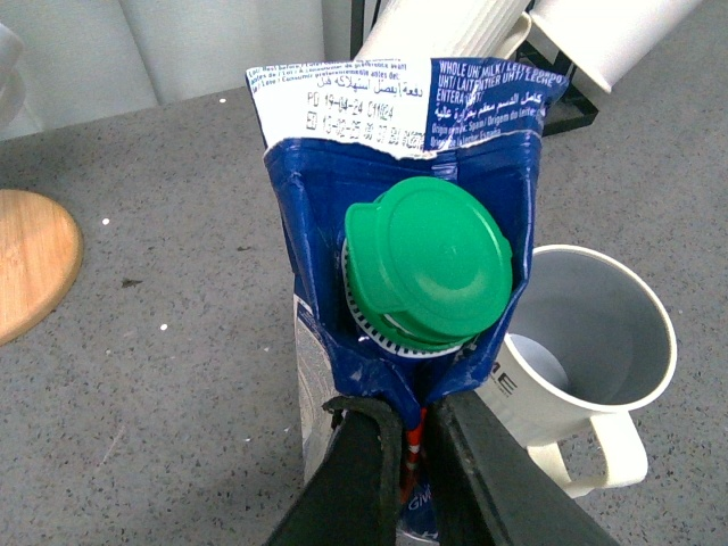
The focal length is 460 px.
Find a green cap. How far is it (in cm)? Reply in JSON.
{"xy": [431, 265], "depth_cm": 7.6}
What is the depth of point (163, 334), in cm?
28.9
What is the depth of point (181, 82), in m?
0.415
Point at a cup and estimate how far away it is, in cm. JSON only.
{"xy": [592, 330], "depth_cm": 24.6}
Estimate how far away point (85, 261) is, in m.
0.318
